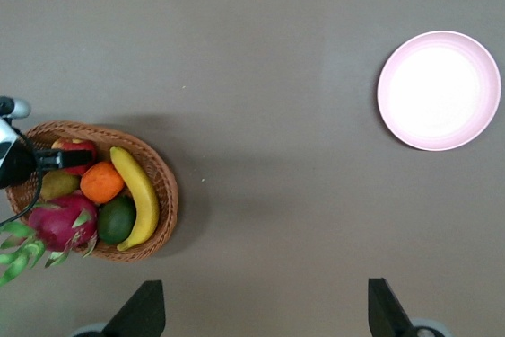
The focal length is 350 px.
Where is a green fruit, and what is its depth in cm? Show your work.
Location: (117, 218)
Endpoints: (117, 197), (117, 243)
Span in the image = 243 - 197 = 46 px
Real span ≈ 8.6 cm
Distance = focal length * real span / span in the image = 350 * 8.6 / 46 = 65.4 cm
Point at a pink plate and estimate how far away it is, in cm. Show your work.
Location: (439, 92)
Endpoints: (377, 91), (500, 91)
Span in the image = 500 - 377 = 123 px
Real span ≈ 20.1 cm
Distance = focal length * real span / span in the image = 350 * 20.1 / 123 = 57.2 cm
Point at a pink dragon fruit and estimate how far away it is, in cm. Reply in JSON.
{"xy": [60, 220], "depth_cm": 60.4}
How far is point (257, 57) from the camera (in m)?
0.63
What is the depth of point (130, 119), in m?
0.68
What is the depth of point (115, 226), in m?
0.63
